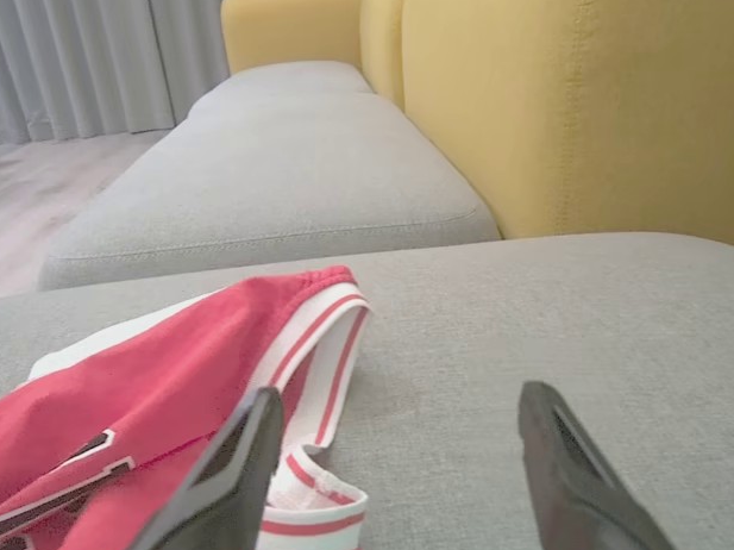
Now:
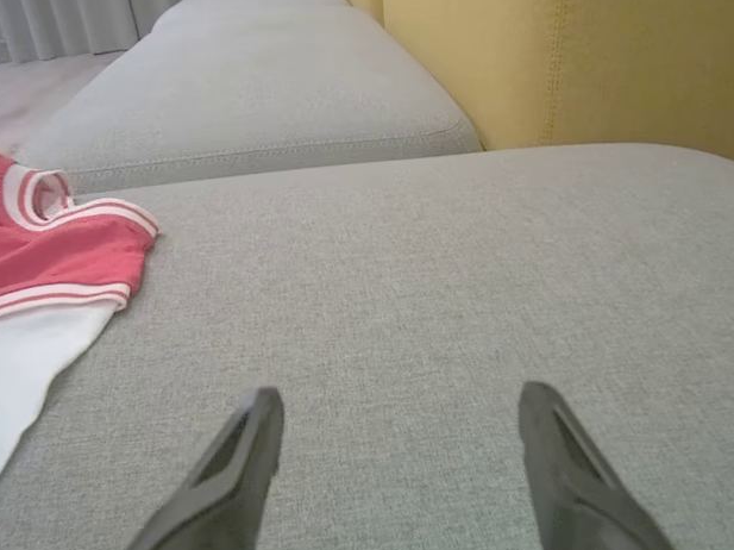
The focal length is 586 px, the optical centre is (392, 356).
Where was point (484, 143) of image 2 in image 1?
[501, 228]
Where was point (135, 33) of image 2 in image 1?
[171, 113]
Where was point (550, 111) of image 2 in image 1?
[563, 200]
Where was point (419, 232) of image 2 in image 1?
[437, 326]
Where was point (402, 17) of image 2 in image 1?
[422, 105]
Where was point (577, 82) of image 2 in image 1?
[588, 174]
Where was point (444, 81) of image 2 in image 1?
[462, 167]
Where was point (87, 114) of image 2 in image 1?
[126, 200]
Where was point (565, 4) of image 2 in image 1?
[575, 104]
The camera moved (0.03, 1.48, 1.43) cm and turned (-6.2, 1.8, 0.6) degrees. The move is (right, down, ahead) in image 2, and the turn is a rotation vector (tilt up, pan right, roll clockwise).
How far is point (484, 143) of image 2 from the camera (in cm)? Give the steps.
In image 1: (501, 228)
Lens distortion: small
Without the rotation = (501, 228) rotated by (6.2, -1.8, -0.6) degrees = (483, 159)
Disparity in y = 159 - 143 = 16 px
Pixels from centre = 159 - 356 = -197 px
Depth = (focal length × move down - pixels from centre × move ahead) / disparity = (586 × 1.48 - (-197) × 1.43) / 16 = (867.28 - (-281.71)) / 16 = 1148.99 / 16 = 71.8 cm
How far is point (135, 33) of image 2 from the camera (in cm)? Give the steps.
In image 1: (171, 113)
Lens distortion: small
Without the rotation = (171, 113) rotated by (6.2, -1.8, -0.6) degrees = (134, 34)
Disparity in x = 134 - 135 = -1 px, too small to triangulate
Depth by eye ≈ 333.1 cm
